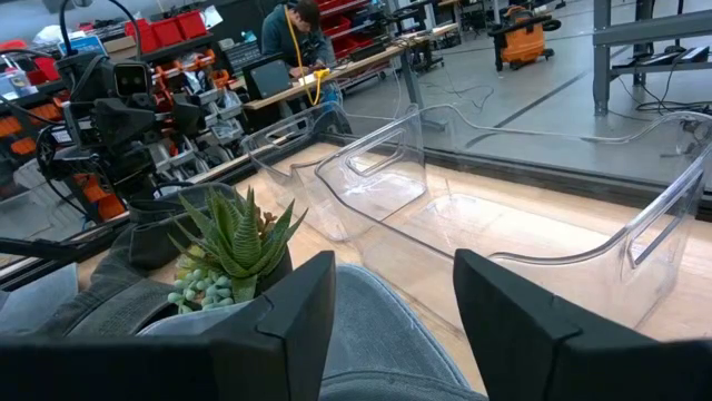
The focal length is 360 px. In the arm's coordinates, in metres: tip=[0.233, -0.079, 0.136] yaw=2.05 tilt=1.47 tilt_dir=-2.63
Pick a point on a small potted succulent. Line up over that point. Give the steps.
Small potted succulent: at (234, 262)
Spot straight below the gripper: below the picture
Gap right in the picture ~ -0.136 m
Gap up in the picture ~ 0.143 m
Picture right, in the arm's axes = (cos(yaw), sin(yaw)) = (cos(2.05), sin(2.05)) = (-0.461, 0.887)
Picture up, in the arm's axes = (-sin(yaw), cos(yaw)) = (-0.887, -0.461)
Move = gap right * picture right + gap up * picture up = -0.136 * (-0.461, 0.887) + 0.143 * (-0.887, -0.461) = (-0.064, -0.187) m
Target = tip + move = (0.233, -0.079) + (-0.064, -0.187) = (0.169, -0.266) m
Length of the move = sqrt((-0.064)**2 + (-0.187)**2) = 0.198 m
Lined up already (within 0.02 m)? 0.198 >= 0.02, so no
